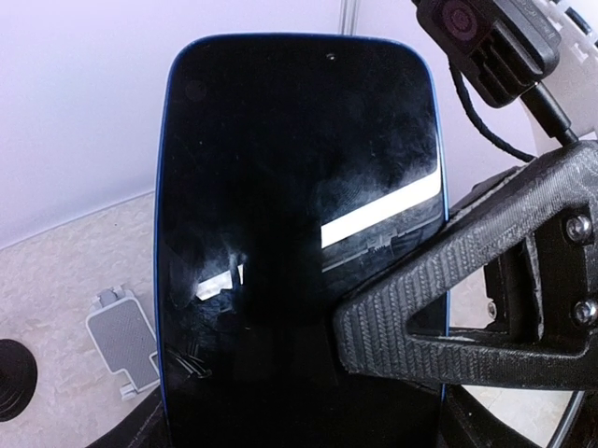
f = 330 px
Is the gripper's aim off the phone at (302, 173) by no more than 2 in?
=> No
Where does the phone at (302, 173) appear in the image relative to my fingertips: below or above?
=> Above
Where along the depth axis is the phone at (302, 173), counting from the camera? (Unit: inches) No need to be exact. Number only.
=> 3
